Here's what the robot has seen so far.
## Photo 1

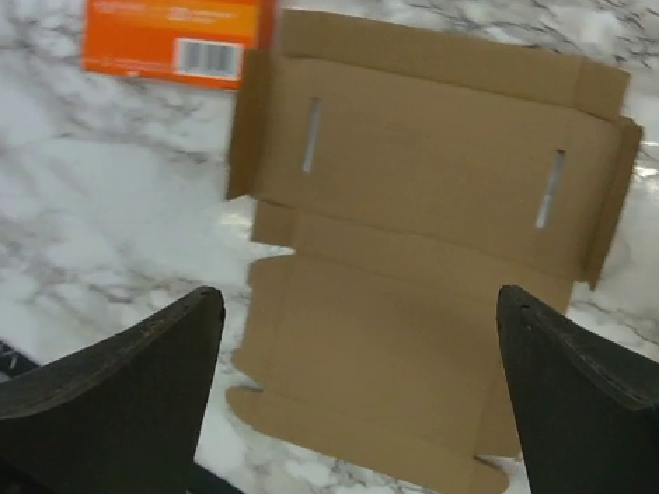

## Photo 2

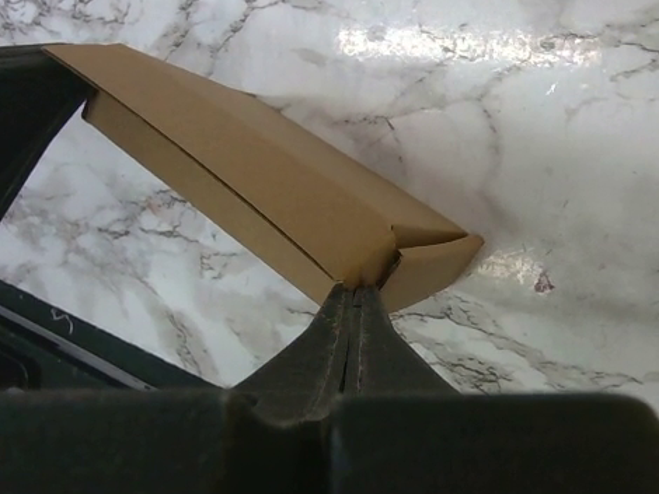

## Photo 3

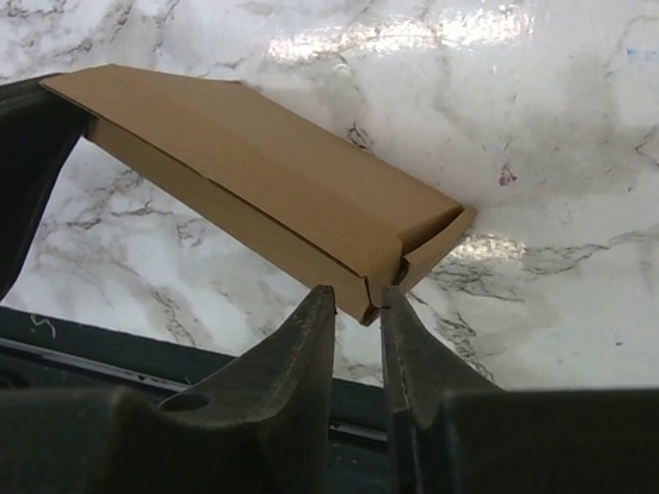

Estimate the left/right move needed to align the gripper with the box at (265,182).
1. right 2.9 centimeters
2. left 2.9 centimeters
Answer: 2
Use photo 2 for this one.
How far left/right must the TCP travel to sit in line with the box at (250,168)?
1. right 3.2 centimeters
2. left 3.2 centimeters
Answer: 2
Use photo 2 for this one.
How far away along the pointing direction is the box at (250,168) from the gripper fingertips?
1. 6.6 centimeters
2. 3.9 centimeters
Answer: 2
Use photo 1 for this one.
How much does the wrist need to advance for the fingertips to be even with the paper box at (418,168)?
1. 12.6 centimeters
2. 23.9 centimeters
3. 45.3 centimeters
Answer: 1
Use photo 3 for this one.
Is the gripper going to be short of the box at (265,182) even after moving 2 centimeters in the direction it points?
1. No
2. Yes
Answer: 2
